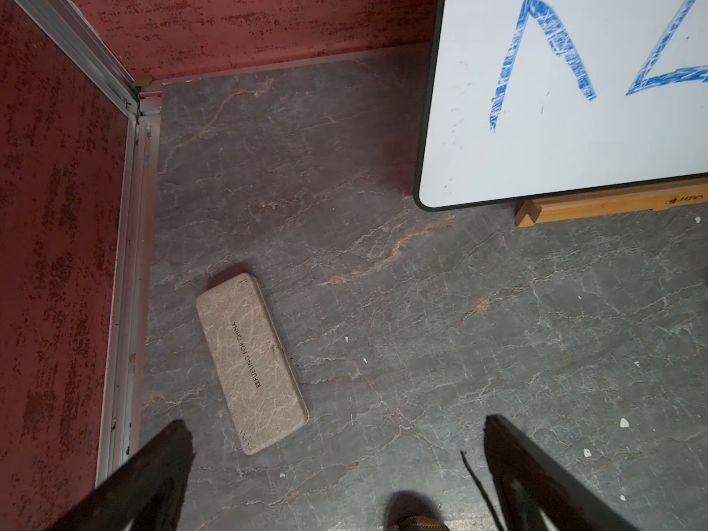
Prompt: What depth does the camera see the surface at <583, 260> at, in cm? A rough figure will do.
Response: 36 cm.

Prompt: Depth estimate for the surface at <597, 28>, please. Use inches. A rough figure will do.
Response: 8 in.

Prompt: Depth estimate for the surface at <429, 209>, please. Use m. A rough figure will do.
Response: 0.31 m.

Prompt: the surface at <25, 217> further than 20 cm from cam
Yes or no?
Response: Yes.

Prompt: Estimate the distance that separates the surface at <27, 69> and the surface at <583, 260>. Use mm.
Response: 654 mm.

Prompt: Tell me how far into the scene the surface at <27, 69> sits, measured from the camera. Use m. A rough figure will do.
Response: 0.31 m.

